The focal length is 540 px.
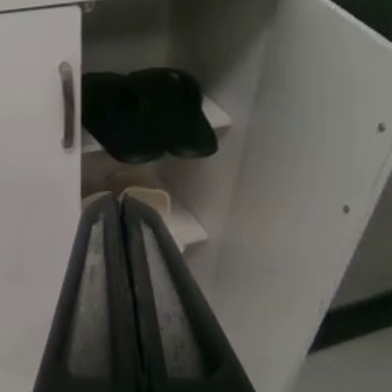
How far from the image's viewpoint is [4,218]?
55.1 cm

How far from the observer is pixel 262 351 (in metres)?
0.830

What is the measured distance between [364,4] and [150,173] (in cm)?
40.7

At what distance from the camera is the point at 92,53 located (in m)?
0.811

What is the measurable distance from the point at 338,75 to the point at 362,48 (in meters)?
0.037

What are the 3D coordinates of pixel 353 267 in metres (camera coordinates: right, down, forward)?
(0.256, 0.123, 0.983)

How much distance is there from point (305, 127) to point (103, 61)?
34.0cm

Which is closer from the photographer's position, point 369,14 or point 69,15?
point 69,15

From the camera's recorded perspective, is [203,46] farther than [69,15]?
Yes

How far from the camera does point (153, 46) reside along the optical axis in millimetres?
856

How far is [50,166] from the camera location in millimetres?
544

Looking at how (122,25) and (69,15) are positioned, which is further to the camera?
(122,25)

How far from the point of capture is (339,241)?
650 mm

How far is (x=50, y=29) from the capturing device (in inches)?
18.27

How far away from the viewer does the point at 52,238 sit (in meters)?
0.601

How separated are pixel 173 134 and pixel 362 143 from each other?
0.681ft

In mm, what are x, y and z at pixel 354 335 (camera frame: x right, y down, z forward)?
(316, 287, 1185)

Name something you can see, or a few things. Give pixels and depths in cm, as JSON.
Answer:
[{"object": "black slippers", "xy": [152, 111], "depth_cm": 70.3}, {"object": "open door", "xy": [341, 147], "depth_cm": 61.2}]
